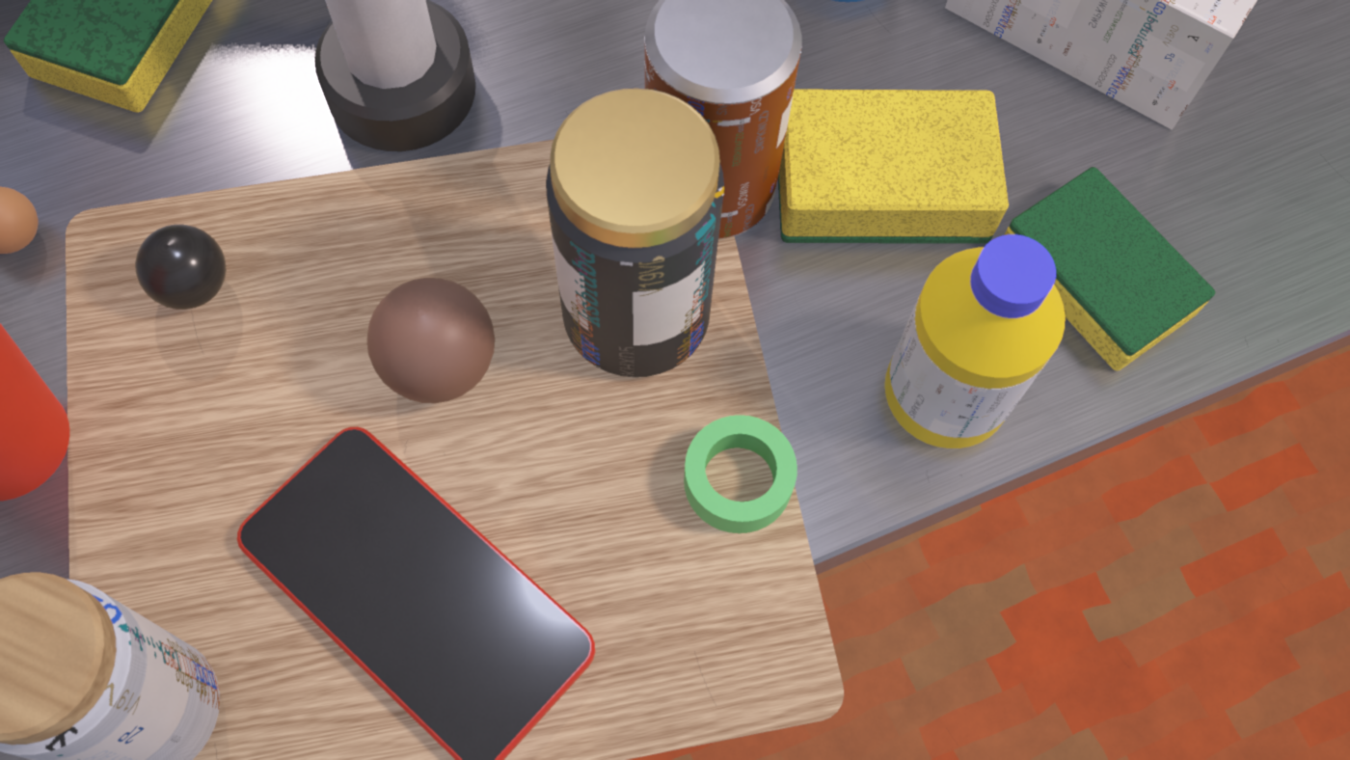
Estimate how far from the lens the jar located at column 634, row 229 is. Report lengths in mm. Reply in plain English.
The camera is 475 mm from the jar located at column 634, row 229.
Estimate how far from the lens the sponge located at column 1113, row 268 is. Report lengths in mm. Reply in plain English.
The camera is 603 mm from the sponge located at column 1113, row 268.
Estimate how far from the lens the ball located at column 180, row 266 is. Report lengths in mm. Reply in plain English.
The camera is 578 mm from the ball located at column 180, row 266.
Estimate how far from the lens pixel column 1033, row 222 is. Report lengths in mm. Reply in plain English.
The camera is 612 mm from pixel column 1033, row 222.
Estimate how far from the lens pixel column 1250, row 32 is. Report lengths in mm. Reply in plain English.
The camera is 689 mm from pixel column 1250, row 32.
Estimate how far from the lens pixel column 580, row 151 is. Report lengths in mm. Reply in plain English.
The camera is 486 mm from pixel column 580, row 151.
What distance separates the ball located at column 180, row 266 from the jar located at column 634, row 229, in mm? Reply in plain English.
Just about 233 mm.
